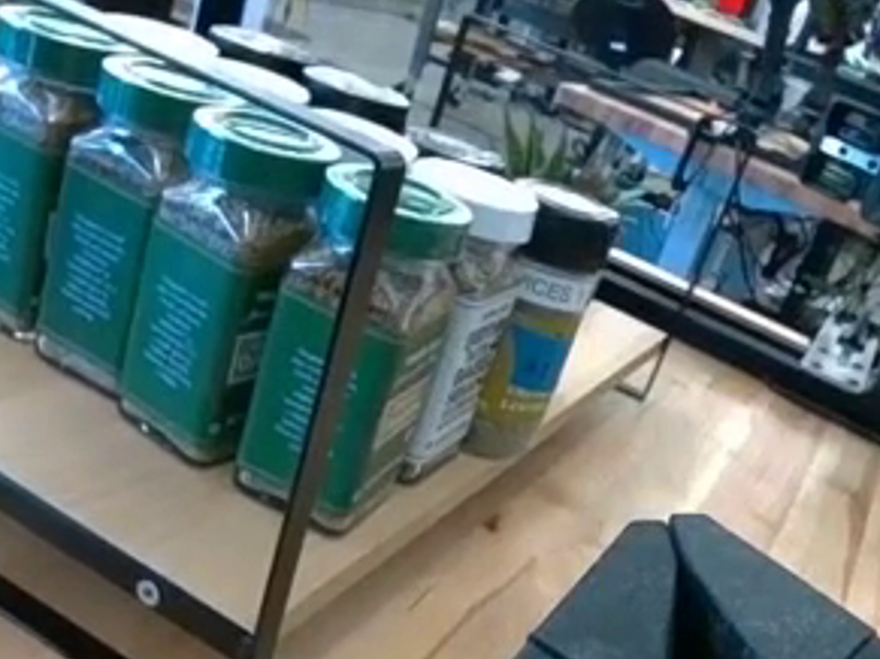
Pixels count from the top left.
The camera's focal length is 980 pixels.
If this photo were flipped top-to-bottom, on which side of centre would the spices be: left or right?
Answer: Left
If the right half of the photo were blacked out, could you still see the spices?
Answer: Yes
